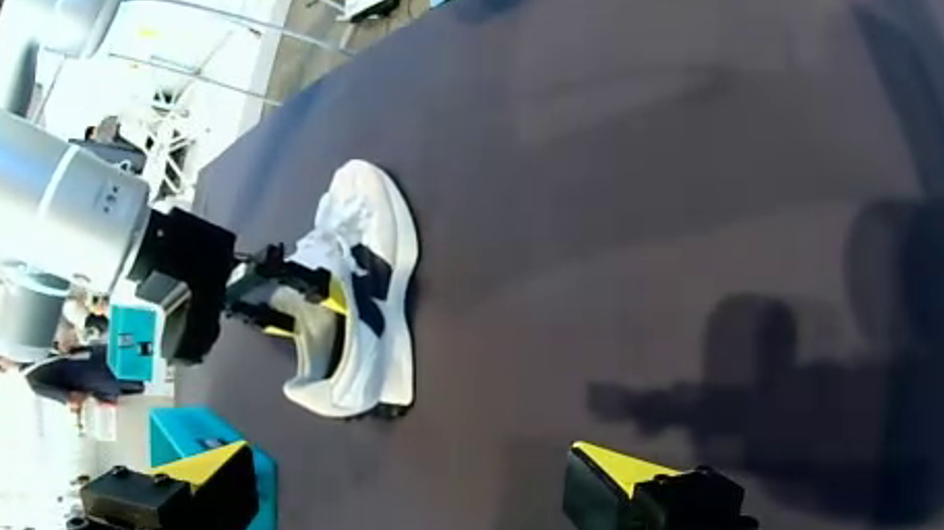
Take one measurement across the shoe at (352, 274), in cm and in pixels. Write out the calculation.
Physical size ≈ 27.0 cm
Edges: (349, 417), (356, 163)
Size in the image = √((356 − 349)² + (417 − 163)²) = 254 px
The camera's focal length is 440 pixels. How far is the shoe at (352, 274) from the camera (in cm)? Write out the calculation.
Distance from the camera = focal length × physical size / size in the image = 440 × 27.0 / 254 = 46.8 cm
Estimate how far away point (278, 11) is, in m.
2.94
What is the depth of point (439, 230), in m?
0.45
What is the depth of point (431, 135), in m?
0.48
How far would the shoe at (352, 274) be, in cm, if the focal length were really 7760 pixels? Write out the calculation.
Distance from the camera = focal length × physical size / size in the image = 7760 × 27.0 / 254 = 824.9 cm
